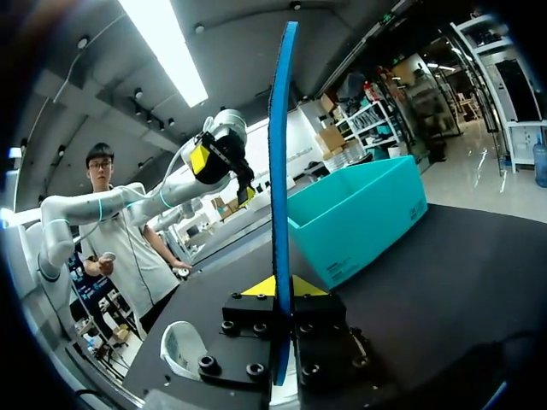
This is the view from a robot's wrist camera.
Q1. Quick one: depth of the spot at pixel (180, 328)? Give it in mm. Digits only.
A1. 116

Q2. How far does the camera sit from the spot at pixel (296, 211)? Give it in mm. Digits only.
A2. 648

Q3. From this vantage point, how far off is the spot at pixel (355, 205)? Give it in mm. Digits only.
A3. 285

